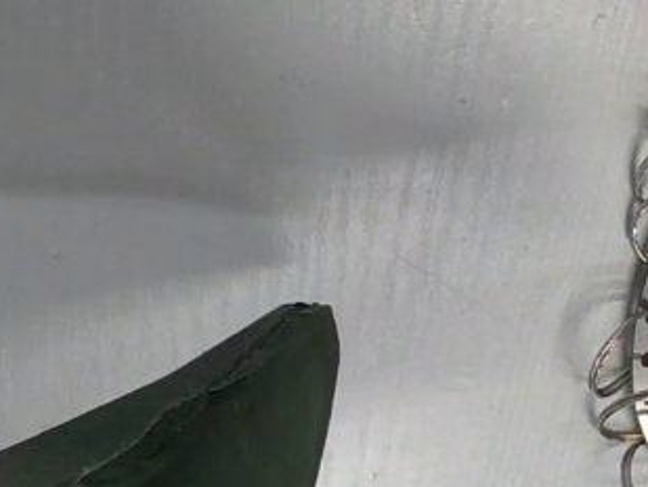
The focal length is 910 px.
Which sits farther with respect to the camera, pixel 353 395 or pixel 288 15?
pixel 353 395

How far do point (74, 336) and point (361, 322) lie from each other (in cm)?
5.0

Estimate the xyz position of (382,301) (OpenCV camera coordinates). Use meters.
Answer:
(0.012, 0.011, 0.179)

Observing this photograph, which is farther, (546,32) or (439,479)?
(439,479)

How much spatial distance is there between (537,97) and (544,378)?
2.54 inches

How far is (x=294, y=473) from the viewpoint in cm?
13.3

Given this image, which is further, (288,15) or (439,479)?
(439,479)

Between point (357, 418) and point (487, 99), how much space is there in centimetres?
6.9

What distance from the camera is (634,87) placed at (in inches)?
6.77

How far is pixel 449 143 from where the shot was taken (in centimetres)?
16.8

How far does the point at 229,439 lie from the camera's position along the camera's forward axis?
0.108 metres

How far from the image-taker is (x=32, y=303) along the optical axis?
0.164m

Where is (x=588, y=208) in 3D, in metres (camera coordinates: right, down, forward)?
(0.054, -0.007, 0.181)

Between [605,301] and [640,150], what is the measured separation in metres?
0.035

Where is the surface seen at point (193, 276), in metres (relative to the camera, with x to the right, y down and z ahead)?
(-0.021, 0.005, 0.168)

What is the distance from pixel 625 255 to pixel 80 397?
0.109 metres

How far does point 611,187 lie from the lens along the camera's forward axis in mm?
180

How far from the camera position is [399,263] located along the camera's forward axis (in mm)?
176

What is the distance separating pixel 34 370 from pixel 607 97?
0.113 m

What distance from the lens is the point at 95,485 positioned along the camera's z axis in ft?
0.271

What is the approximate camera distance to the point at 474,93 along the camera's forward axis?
0.541 ft
